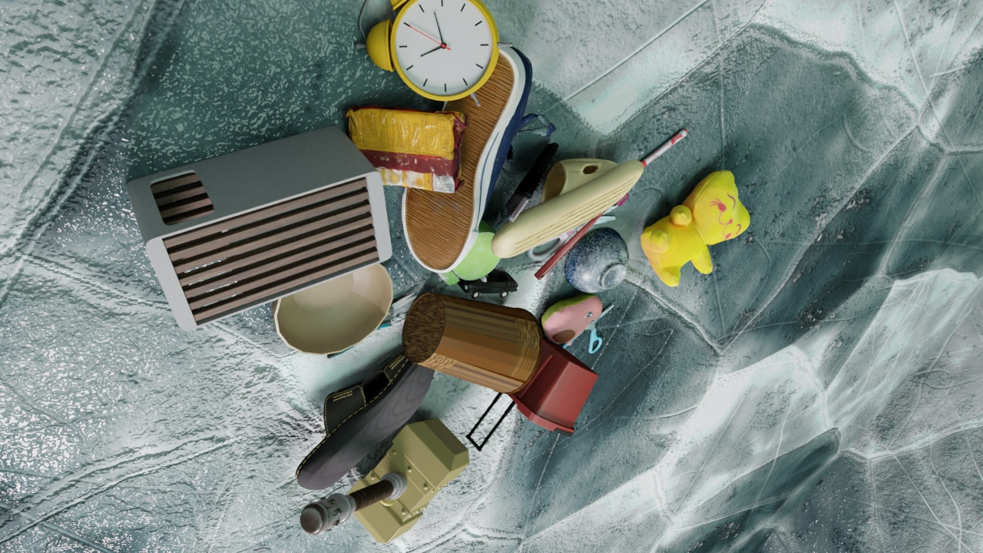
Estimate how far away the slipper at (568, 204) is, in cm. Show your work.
Edge pixels: (491, 247), (643, 172)
Real size parallel to the image plane ≈ 23.3 cm
Size in the image = √((643 - 491)² + (247 - 172)²) = 169 px
Focal length ≈ 700 px
Depth = focal length · real size / size in the image = 700 · 23.3 / 169 = 96.5 cm
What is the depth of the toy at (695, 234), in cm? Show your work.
Edge pixels: (651, 267), (738, 191)
Real size parallel to the image plane ≈ 19.3 cm
Size in the image = √((738 - 651)² + (267 - 191)²) = 116 px
Depth = focal length · real size / size in the image = 700 · 19.3 / 116 = 116.5 cm
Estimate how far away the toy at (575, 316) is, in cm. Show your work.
Edge pixels: (548, 338), (595, 295)
Real size parallel to the image plane ≈ 10.5 cm
Size in the image = √((595 - 548)² + (338 - 295)²) = 64 px
Depth = focal length · real size / size in the image = 700 · 10.5 / 64 = 114.8 cm
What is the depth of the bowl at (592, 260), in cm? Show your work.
Edge pixels: (597, 228), (596, 293)
Real size parallel to the image plane ≈ 10.5 cm
Size in the image = √((597 - 596)² + (293 - 228)²) = 65 px
Depth = focal length · real size / size in the image = 700 · 10.5 / 65 = 113.1 cm
